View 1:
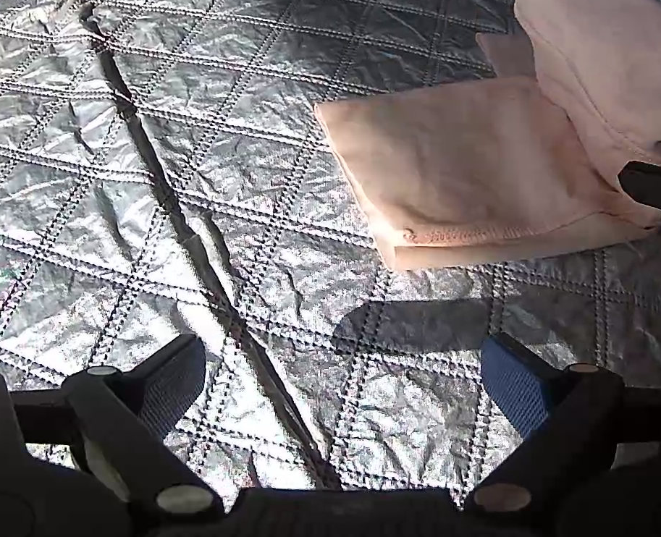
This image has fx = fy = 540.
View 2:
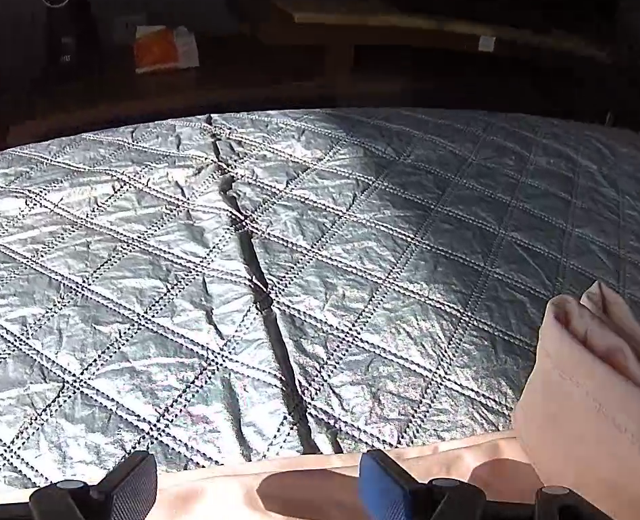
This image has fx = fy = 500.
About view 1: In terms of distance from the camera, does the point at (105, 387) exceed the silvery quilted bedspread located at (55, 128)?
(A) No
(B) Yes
(A) No
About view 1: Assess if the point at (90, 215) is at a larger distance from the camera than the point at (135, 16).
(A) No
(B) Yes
(A) No
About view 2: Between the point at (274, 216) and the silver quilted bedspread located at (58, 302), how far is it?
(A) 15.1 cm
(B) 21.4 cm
(A) 15.1 cm
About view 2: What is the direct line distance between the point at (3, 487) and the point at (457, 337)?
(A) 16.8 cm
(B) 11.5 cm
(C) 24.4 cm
(C) 24.4 cm
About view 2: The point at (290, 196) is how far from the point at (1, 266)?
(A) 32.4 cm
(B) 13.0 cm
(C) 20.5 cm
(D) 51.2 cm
(C) 20.5 cm
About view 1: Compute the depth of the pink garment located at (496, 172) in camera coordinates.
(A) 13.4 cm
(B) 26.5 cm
(B) 26.5 cm
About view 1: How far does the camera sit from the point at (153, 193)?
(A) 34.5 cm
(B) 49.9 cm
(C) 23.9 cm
(C) 23.9 cm
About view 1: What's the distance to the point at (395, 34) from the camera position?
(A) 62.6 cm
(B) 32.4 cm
(B) 32.4 cm
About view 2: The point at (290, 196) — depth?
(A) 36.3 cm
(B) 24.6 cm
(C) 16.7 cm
(A) 36.3 cm
